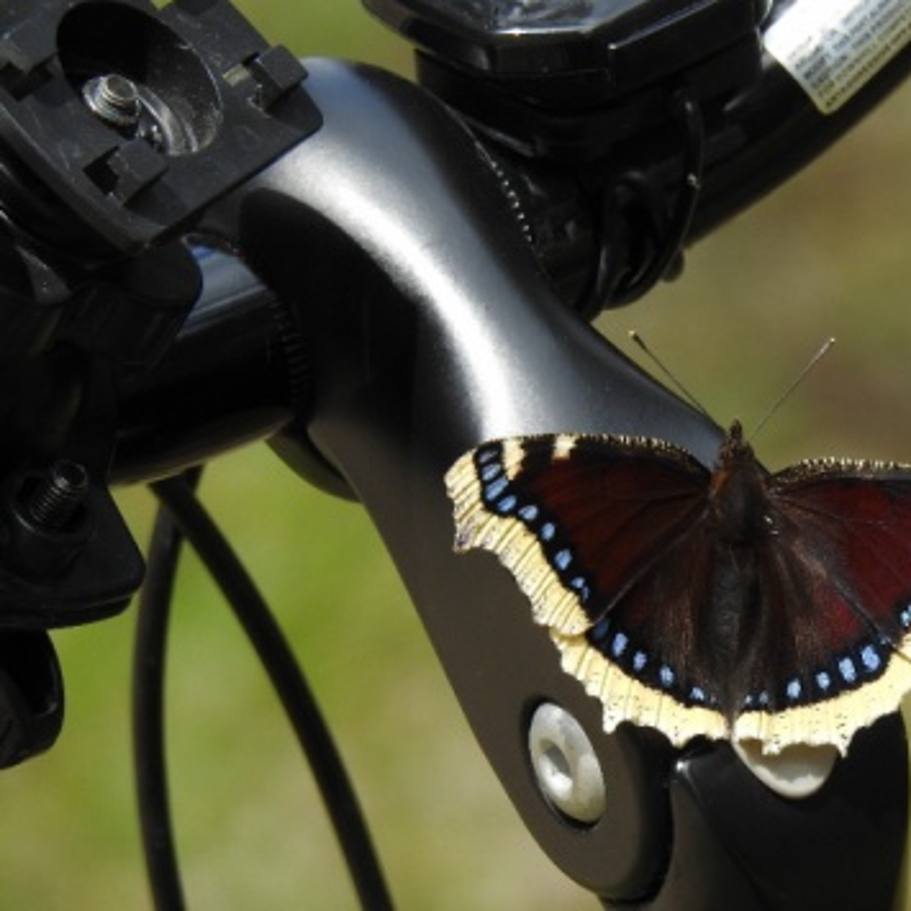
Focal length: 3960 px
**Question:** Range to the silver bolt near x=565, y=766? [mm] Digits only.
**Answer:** 439

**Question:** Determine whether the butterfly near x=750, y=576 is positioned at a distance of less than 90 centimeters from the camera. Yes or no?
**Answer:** yes

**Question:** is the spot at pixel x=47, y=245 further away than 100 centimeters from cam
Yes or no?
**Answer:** no

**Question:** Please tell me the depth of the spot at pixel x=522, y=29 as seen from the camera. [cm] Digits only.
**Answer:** 49.1

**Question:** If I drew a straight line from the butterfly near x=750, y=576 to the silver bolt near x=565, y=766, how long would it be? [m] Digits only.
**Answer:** 0.029

